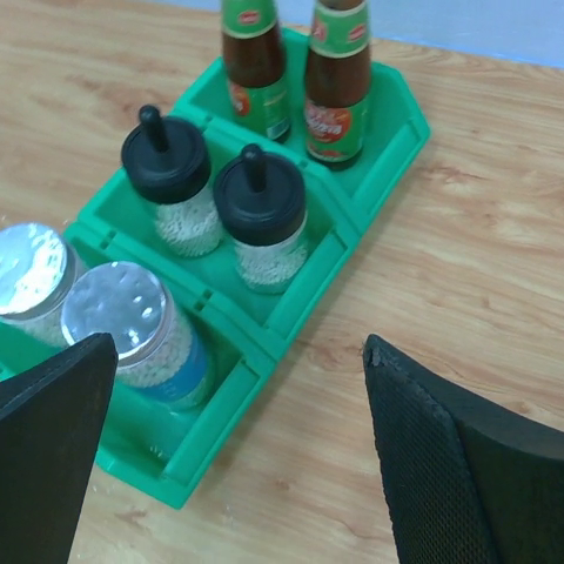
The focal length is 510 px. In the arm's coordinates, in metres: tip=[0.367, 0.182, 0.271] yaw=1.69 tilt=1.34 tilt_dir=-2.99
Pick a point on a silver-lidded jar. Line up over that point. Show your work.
Silver-lidded jar: pixel (28, 267)
Going straight down, the gripper lands at: (281, 458)
Gap right in the image ~ -0.130 m
Gap up in the image ~ 0.081 m
Image right, in the arm's axes = (cos(yaw), sin(yaw)) = (cos(1.69), sin(1.69)) = (-0.119, 0.993)
Image up, in the arm's axes = (-sin(yaw), cos(yaw)) = (-0.993, -0.119)
Move = gap right * image right + gap up * image up = -0.130 * (-0.119, 0.993) + 0.081 * (-0.993, -0.119) = (-0.065, -0.139) m
Target = tip + move = (0.367, 0.182) + (-0.065, -0.139) = (0.302, 0.043) m
Length of the move = sqrt((-0.065)**2 + (-0.139)**2) = 0.153 m
Lined up already (within 0.02 m)? 0.153 >= 0.02, so no
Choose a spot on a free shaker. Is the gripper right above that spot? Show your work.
Free shaker: pixel (260, 188)
Going straight down, the gripper lands at: (281, 458)
Gap right in the image ~ -0.003 m
Gap up in the image ~ 0.148 m
Image right, in the arm's axes = (cos(yaw), sin(yaw)) = (cos(1.69), sin(1.69)) = (-0.119, 0.993)
Image up, in the arm's axes = (-sin(yaw), cos(yaw)) = (-0.993, -0.119)
Move = gap right * image right + gap up * image up = -0.003 * (-0.119, 0.993) + 0.148 * (-0.993, -0.119) = (-0.147, -0.021) m
Target = tip + move = (0.367, 0.182) + (-0.147, -0.021) = (0.220, 0.161) m
Length of the move = sqrt((-0.147)**2 + (-0.021)**2) = 0.148 m
Lined up (within 0.02 m)? 0.148 >= 0.02, so no
